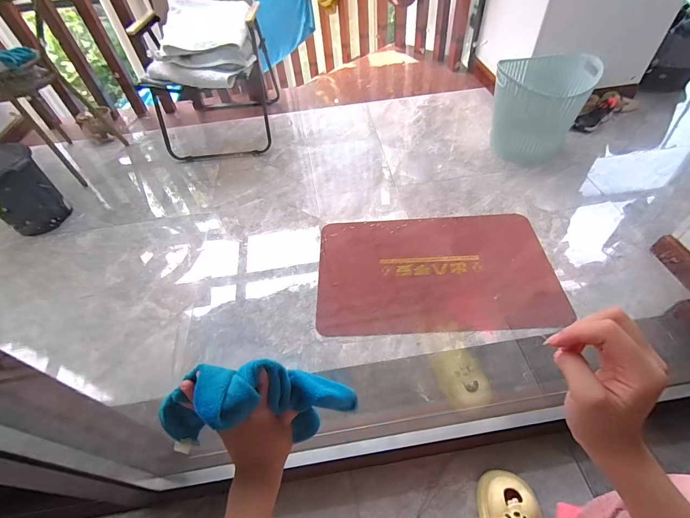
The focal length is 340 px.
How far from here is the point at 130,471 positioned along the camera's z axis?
2.148ft

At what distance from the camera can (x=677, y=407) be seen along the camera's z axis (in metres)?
0.82

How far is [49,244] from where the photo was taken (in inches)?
56.27

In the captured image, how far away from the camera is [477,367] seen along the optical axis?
0.88 metres

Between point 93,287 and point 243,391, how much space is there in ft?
4.05

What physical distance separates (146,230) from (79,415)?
1.04m

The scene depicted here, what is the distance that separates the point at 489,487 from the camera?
0.69 meters

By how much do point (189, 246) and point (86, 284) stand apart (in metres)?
0.36

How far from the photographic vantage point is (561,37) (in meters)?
1.57

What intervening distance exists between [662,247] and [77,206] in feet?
7.49

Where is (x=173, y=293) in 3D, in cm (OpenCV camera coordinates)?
(-59.4, 12.2, 120.8)

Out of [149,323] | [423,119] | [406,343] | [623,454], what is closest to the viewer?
[623,454]

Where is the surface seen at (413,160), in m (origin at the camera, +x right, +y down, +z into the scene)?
(0.319, -0.457, 1.598)

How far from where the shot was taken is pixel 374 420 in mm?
867

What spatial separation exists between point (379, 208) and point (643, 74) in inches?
60.24

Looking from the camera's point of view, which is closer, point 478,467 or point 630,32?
point 478,467

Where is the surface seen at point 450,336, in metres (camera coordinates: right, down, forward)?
(0.307, 0.226, 0.979)

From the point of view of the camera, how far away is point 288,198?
4.888 ft

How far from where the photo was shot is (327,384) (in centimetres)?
35.8

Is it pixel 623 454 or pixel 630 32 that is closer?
pixel 623 454

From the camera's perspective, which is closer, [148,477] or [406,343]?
[148,477]

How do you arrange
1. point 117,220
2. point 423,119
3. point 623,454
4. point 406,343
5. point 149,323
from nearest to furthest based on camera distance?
point 623,454, point 406,343, point 149,323, point 117,220, point 423,119

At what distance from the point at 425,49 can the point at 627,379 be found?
265.0cm
